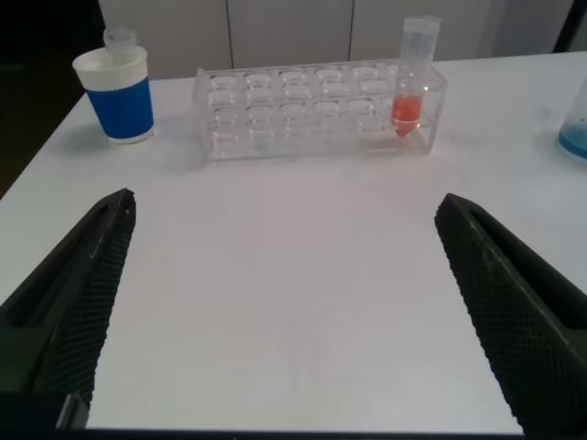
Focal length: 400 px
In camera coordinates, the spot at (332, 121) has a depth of 397 mm.
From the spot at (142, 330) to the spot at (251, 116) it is 223 mm.
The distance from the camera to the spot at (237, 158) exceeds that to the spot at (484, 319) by 305 mm.
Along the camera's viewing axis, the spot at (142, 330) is 259 mm out.
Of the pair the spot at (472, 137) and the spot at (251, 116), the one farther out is the spot at (472, 137).
